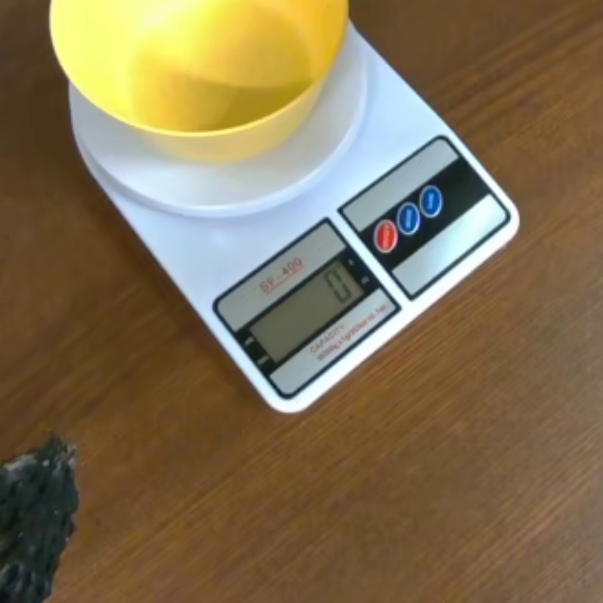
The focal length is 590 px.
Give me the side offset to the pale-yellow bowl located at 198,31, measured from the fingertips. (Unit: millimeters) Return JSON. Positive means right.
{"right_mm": -77}
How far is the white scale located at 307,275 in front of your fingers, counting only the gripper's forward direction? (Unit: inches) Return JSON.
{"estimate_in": 6.9}
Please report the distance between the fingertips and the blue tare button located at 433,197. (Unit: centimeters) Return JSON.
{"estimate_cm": 21.0}
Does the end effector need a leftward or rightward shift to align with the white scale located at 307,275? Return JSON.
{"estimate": "left"}
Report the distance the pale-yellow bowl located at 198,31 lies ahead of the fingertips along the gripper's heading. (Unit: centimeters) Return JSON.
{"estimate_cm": 23.6}
